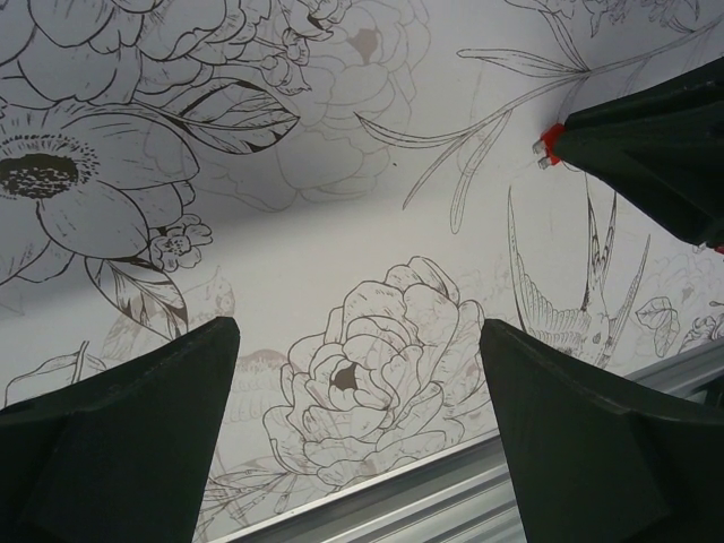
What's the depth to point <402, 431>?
10.0 in
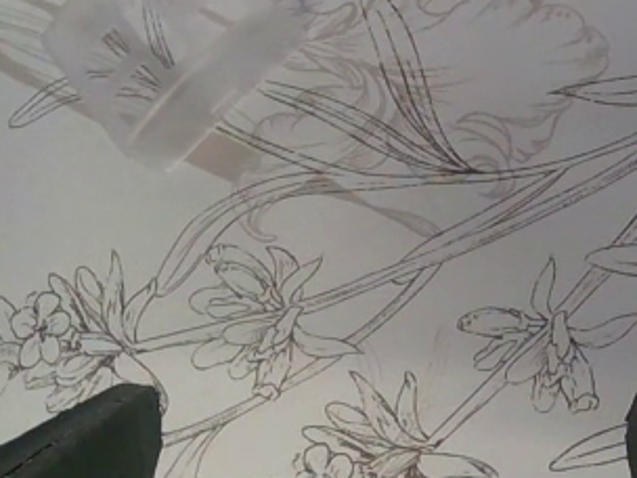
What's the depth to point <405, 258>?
8.7 in
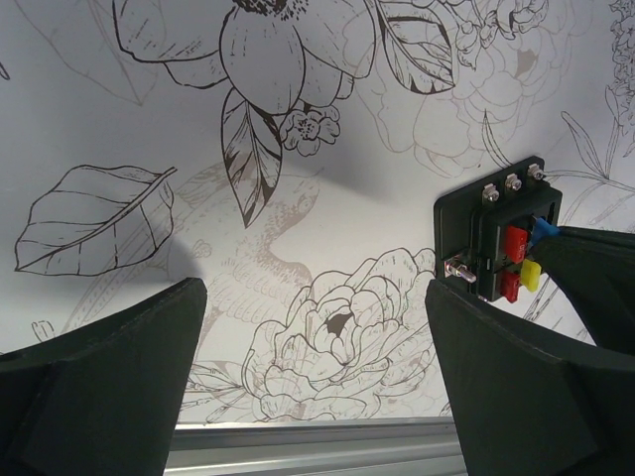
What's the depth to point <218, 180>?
5.6 in
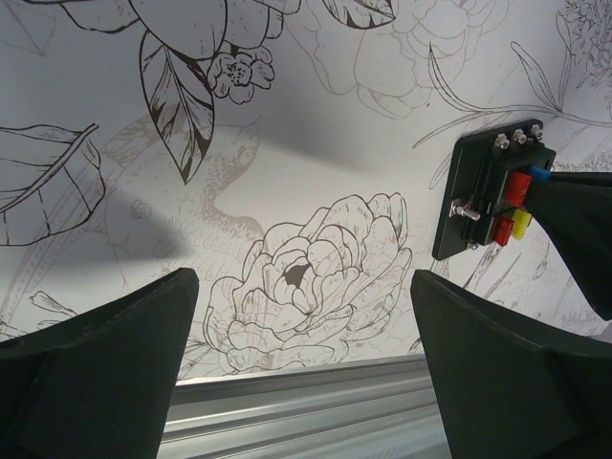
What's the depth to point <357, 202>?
7.7 in
